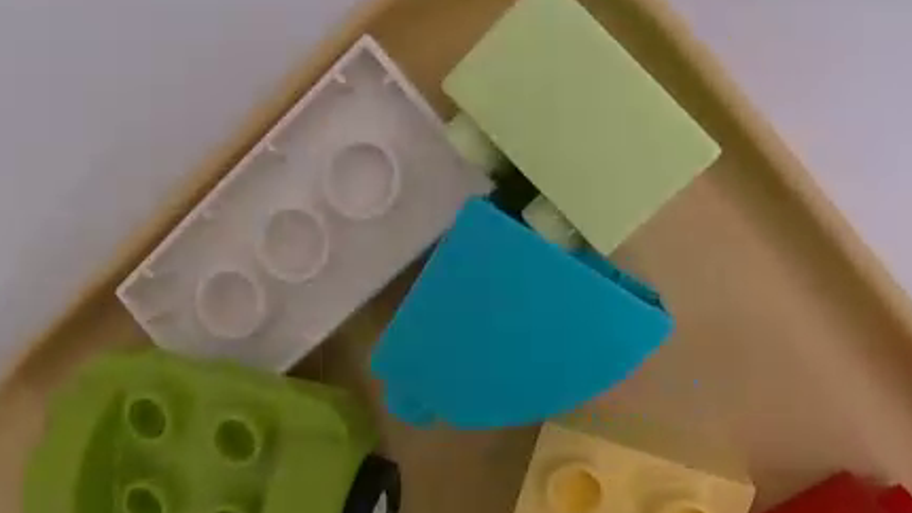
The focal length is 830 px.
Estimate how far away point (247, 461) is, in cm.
13.3
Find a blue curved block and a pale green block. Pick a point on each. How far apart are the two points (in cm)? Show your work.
Blue curved block: pixel (512, 329), depth ≈ 11.5 cm
Pale green block: pixel (573, 111), depth ≈ 10.8 cm
Offset in the image plane ≈ 2.9 cm
Depth offset = 11.5 − 10.8 = 0.7 cm
Total distance = √(offset in the image plane² + depth offset²) = √(2.9² + 0.7²) = 3.0 cm
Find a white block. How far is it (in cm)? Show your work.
Pixel: (357, 181)
Edge pixels: (238, 163), (366, 299)
Size in pixels = √((366 − 238)² + (299 − 163)²) = 187 px
Physical size ≈ 3.2 cm
Distance = focal length × physical size ÷ size in pixels = 830 × 3.2 ÷ 187 = 14.2 cm
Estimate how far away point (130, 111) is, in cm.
16.4
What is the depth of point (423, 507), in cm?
15.7
